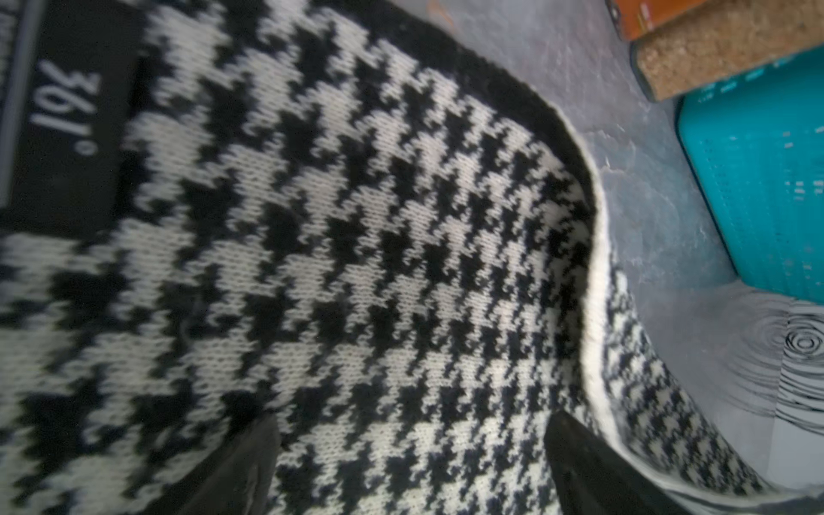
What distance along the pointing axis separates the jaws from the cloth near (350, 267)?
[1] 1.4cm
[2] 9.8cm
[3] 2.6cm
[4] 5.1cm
[3] 2.6cm
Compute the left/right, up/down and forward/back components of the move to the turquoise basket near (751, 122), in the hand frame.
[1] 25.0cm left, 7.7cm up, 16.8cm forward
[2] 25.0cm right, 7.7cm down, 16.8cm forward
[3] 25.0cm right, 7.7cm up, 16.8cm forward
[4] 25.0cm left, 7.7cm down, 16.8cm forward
[3] 25.0cm right, 7.7cm up, 16.8cm forward
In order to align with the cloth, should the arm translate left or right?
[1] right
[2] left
[2] left
